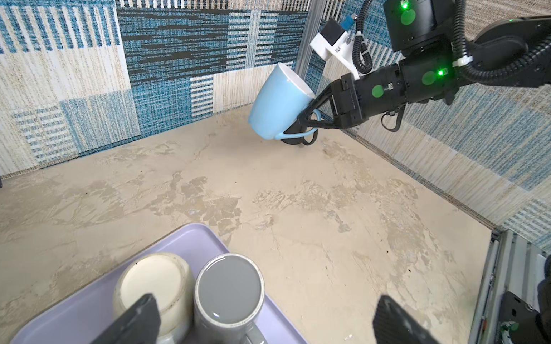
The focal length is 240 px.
### i need the depth for the spot at (x=534, y=85)
A) 60 millimeters
B) 29 millimeters
C) 123 millimeters
D) 252 millimeters
D) 252 millimeters

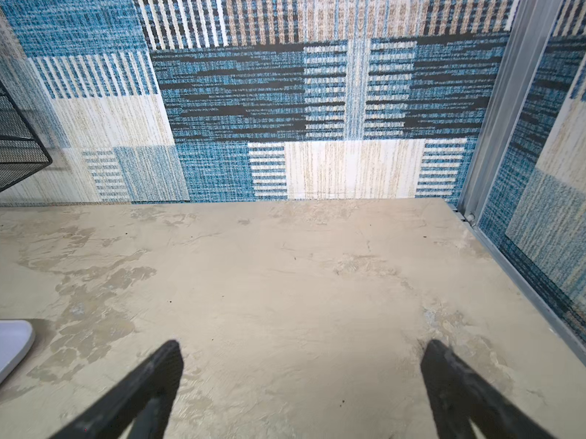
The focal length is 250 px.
### i need the depth for the spot at (x=506, y=261)
A) 652 millimeters
B) 386 millimeters
B) 386 millimeters

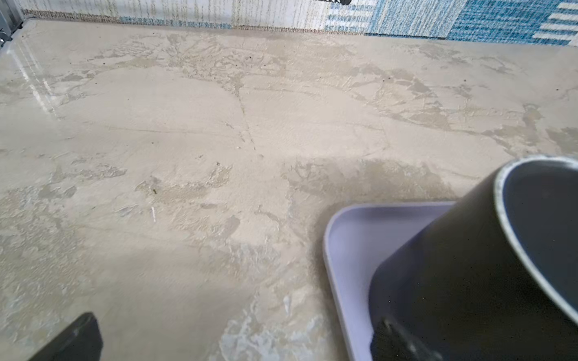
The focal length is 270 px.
### i need the depth for the spot at (x=58, y=128)
A) 316 millimeters
B) 201 millimeters
C) 128 millimeters
D) 498 millimeters
B) 201 millimeters

